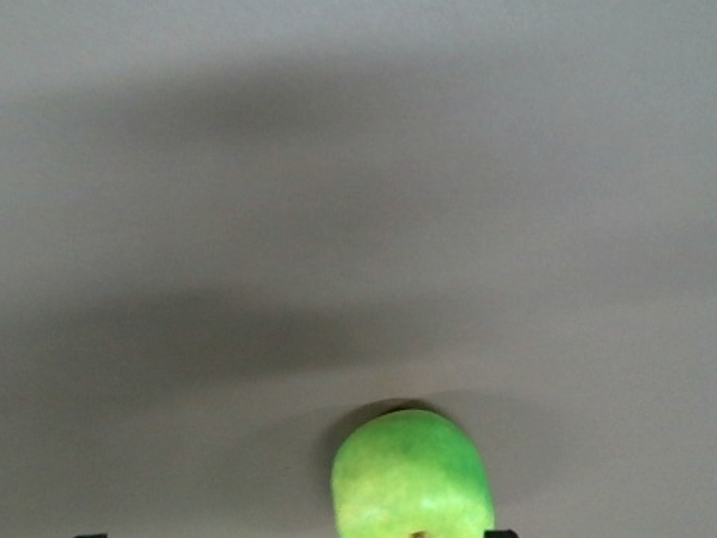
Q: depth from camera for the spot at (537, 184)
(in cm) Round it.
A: 28 cm.
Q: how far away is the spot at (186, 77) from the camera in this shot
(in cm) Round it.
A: Around 26 cm.
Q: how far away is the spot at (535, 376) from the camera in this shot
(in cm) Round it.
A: Looks like 33 cm.
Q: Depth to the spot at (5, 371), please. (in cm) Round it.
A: Roughly 31 cm from the viewpoint.
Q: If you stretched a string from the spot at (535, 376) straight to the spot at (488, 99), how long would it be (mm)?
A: Estimated: 143 mm.
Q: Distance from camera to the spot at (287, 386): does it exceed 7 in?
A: yep
